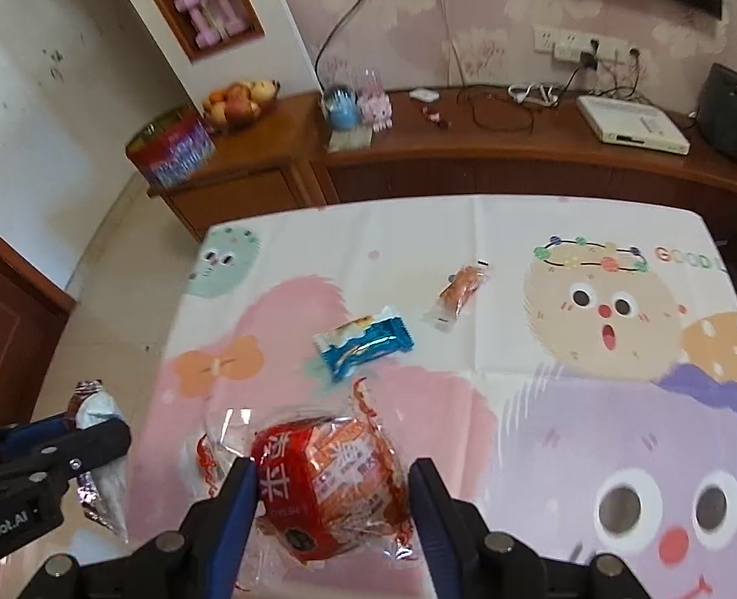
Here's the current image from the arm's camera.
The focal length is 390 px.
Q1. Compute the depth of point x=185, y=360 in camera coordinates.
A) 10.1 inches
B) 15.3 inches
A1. B

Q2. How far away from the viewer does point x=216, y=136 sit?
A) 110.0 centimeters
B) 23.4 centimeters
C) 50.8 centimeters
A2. A

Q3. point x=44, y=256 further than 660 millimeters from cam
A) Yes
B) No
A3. A

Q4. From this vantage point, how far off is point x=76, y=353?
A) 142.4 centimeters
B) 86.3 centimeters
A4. A

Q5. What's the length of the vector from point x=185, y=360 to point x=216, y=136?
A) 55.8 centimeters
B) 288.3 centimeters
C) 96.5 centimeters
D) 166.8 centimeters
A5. C

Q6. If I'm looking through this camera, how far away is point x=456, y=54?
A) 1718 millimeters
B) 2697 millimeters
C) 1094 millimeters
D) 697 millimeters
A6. C

